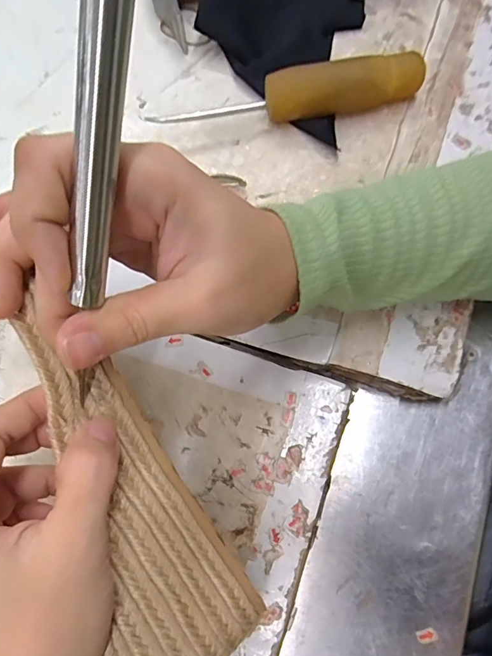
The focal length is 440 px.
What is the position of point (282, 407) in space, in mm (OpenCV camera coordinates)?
(22, 48, 250)

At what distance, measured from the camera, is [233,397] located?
10.01 inches

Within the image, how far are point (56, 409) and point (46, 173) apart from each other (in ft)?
0.29

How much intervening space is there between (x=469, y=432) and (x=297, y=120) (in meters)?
0.23

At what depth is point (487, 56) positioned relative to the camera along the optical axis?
350 mm

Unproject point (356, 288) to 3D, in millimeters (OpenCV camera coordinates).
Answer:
(53, -15, 216)

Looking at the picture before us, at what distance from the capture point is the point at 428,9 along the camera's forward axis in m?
0.37

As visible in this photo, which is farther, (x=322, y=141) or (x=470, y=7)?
(x=470, y=7)

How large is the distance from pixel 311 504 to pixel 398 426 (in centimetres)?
7.2

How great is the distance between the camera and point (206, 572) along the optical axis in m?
0.17

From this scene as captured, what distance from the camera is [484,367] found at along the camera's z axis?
266 millimetres

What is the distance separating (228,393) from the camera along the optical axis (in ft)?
0.84

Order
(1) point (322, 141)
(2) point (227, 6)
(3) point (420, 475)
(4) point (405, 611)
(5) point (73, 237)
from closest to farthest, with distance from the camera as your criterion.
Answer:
1. (5) point (73, 237)
2. (4) point (405, 611)
3. (3) point (420, 475)
4. (1) point (322, 141)
5. (2) point (227, 6)

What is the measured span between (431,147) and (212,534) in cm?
27.9

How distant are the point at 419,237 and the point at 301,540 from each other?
160 mm

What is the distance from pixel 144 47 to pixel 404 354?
0.965 feet

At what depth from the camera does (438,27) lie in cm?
36.4

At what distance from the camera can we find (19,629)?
5.02 inches

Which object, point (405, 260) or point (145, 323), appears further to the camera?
point (405, 260)

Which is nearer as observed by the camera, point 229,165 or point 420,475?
point 420,475

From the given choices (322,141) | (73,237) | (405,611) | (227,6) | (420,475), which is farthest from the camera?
(227,6)

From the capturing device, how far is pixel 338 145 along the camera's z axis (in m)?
0.33

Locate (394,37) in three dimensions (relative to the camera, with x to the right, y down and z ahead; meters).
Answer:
(0.108, -0.200, 0.359)
